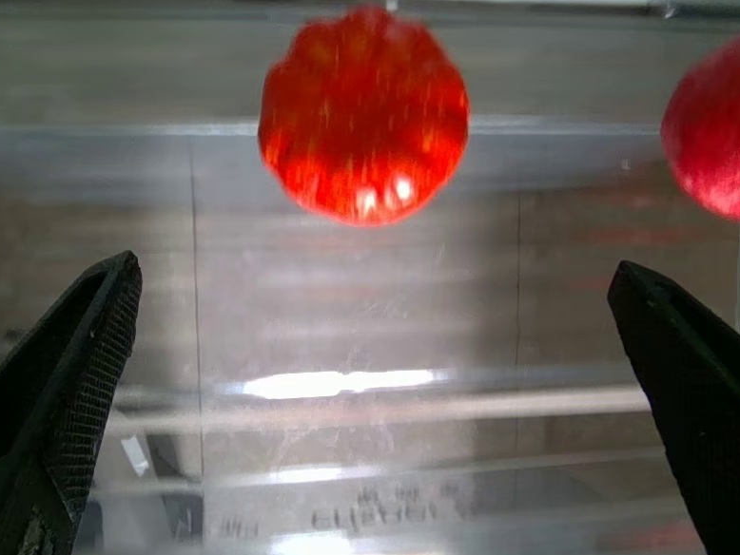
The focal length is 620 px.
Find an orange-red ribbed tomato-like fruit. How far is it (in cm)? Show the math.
Position in the image: (366, 104)
Edge pixels: (324, 215), (402, 19)
Size in the image = √((402 − 324)² + (215 − 19)²) = 211 px
Actual size ≈ 7.1 cm
Depth = focal length × actual size / size in the image = 620 × 7.1 / 211 = 20.9 cm
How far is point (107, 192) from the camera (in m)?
0.338
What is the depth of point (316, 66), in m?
0.212
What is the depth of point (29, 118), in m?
0.329
